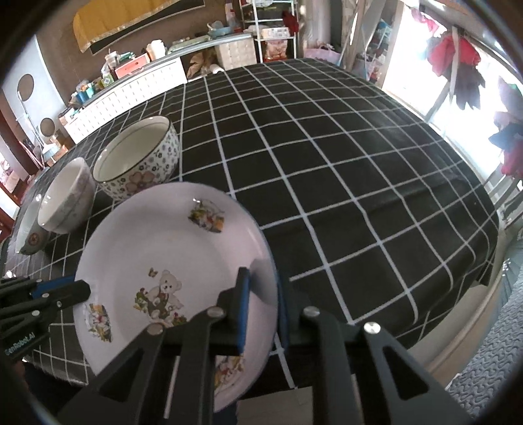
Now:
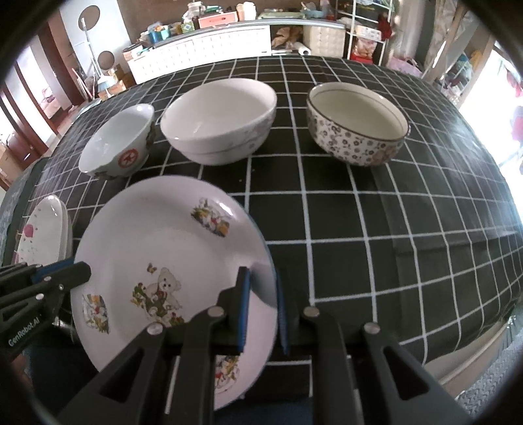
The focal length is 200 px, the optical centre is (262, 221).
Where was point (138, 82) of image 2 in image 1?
[76, 143]
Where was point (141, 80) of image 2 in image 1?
[78, 141]
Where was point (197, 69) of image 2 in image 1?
[93, 136]
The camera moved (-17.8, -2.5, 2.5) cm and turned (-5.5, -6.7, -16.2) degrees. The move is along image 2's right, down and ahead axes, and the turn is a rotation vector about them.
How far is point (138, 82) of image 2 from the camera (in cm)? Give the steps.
Same point in image 1: (76, 143)
Lens distortion: too large to triangulate
Depth by eye ≈ 118.0 cm
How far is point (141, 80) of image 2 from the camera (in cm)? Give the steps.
Same point in image 1: (78, 141)
Lens distortion: too large to triangulate
Depth by eye ≈ 117.3 cm
